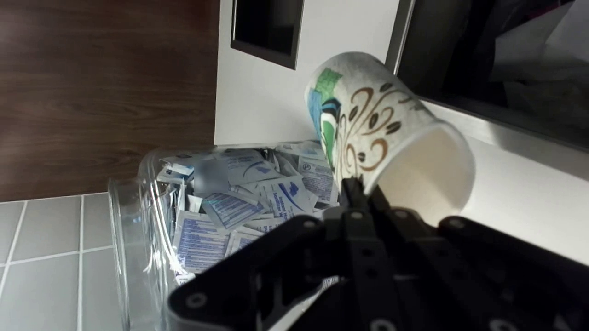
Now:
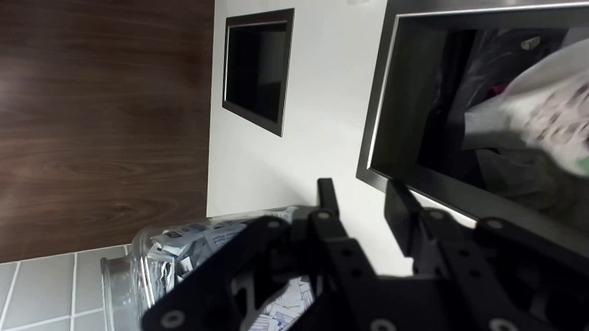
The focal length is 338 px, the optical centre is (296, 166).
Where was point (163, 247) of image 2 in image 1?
[172, 168]
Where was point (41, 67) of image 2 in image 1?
out of view
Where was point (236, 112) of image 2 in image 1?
[245, 50]
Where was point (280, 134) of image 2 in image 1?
[293, 67]
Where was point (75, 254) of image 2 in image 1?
[82, 197]
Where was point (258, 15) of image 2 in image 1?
out of view
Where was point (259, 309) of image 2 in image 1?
on the gripper
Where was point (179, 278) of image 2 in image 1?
[190, 197]
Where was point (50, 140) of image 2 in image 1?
[52, 76]
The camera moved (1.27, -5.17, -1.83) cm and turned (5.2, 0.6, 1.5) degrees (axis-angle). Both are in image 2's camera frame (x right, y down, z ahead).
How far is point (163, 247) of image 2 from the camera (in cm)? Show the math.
Same point in image 1: (172, 168)
Lens distortion: small
Corrected for the turn = (172, 168) rotated by (-5.2, -0.6, -1.5) degrees = (168, 202)
Parallax in y = 202 − 247 = -45 px
Pixels from centre = 202 − 166 = 36 px
Depth = (focal length × move down − pixels from centre × move ahead) / parallax = (338 × (-5.17) − 36 × (-1.83)) / (-45) = (-1747.46 − (-65.88)) / (-45) = -1681.58 / (-45) = 37.4 cm
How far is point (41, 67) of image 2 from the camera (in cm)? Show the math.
Same point in image 1: out of view, so can't triangulate
Estimated depth ≈ 65.6 cm
